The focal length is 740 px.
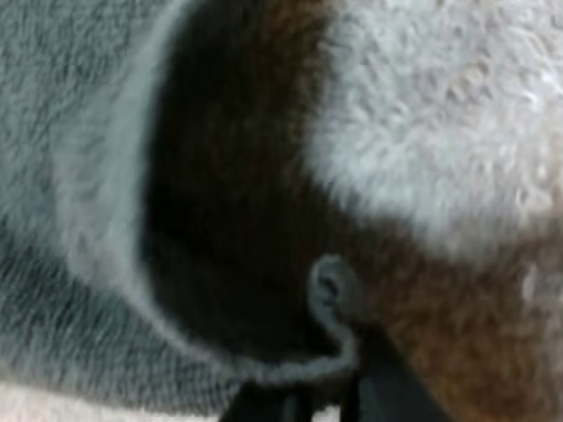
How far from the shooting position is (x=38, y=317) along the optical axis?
0.482 feet

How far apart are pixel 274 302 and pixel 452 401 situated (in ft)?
0.106

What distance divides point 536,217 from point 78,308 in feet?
0.286

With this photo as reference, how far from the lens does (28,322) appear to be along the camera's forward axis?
0.147 m

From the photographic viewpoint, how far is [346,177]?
116 millimetres

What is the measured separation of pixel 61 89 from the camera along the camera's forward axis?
5.64 inches

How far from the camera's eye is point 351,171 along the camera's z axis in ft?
0.380

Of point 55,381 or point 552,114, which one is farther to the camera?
point 55,381

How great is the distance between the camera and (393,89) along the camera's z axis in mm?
116

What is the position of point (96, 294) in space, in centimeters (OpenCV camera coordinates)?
(-3.6, 1.6, 14.5)

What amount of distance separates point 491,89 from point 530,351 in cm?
3.9

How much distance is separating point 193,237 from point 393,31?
0.049m

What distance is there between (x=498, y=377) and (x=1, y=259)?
0.326 feet

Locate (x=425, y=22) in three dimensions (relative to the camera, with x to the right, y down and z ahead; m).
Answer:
(0.021, -0.028, 0.111)

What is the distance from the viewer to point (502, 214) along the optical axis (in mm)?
108

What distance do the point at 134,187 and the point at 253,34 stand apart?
3.3 centimetres

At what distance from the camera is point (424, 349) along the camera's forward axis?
0.120m

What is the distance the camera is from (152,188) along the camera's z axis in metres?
0.129

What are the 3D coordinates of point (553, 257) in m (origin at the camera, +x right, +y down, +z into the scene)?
(0.039, 0.007, 0.106)

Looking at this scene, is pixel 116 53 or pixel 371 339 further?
pixel 116 53
